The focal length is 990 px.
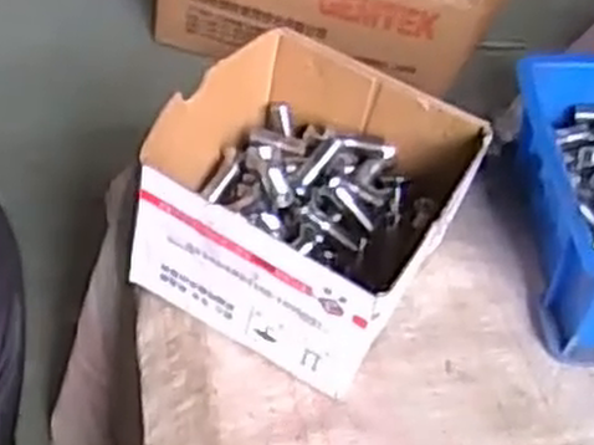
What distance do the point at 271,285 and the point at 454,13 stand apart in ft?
2.274

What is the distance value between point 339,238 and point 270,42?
0.390ft

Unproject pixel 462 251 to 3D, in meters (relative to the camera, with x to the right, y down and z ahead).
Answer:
(0.095, 0.017, 0.576)

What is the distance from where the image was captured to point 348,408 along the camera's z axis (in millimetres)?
485

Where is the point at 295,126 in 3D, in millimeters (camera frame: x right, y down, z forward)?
(-1, -55, 569)

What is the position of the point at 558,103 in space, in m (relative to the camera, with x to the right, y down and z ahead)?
(0.155, -0.070, 0.602)

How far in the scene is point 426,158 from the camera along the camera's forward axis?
0.547 metres

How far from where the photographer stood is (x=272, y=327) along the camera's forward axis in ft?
1.550

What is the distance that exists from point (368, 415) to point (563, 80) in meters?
0.242

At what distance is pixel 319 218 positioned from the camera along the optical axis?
513mm

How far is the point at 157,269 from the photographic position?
0.493 meters

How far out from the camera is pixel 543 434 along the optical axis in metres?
0.492

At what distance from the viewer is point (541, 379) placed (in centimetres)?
51.9

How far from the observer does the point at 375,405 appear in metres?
0.491

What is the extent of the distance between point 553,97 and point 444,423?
22.0 centimetres

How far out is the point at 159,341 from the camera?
0.500 metres
